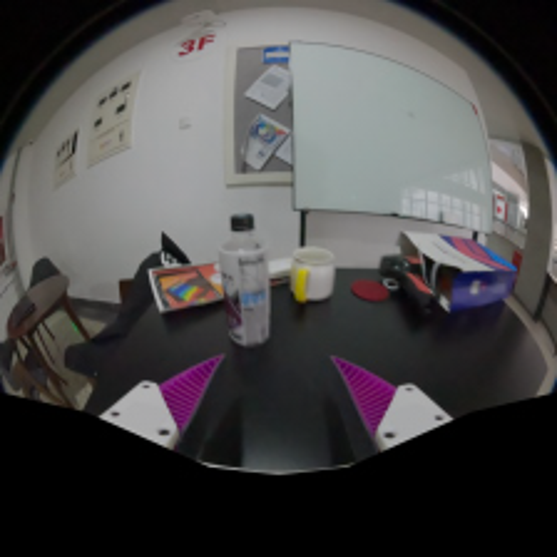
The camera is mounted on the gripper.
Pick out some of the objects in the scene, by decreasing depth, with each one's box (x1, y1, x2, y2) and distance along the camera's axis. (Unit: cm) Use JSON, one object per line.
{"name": "white paper poster", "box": [276, 134, 293, 164], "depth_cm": 105.9}
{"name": "white paper poster", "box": [244, 114, 291, 169], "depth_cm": 101.5}
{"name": "colorful book", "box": [149, 264, 224, 313], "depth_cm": 46.6}
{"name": "red round coaster", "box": [351, 278, 390, 301], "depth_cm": 46.4}
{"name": "white mug", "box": [291, 246, 336, 303], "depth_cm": 39.9}
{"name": "clear plastic bottle", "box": [219, 214, 271, 346], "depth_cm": 26.4}

